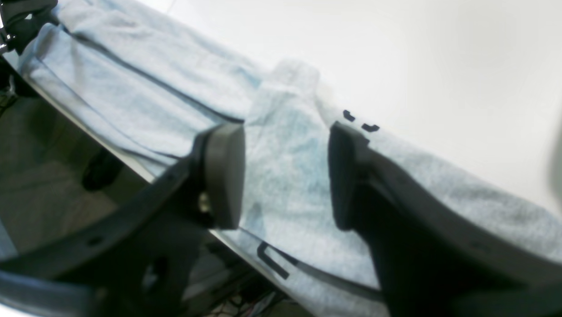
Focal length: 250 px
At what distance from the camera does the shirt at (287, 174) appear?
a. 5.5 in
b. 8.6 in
b
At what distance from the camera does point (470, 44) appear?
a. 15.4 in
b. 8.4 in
b
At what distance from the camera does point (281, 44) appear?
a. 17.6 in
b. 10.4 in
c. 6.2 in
b
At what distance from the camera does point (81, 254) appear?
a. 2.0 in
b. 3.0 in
a
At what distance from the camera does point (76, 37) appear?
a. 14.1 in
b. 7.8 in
a
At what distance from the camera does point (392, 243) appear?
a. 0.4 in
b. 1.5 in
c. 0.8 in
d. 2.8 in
d
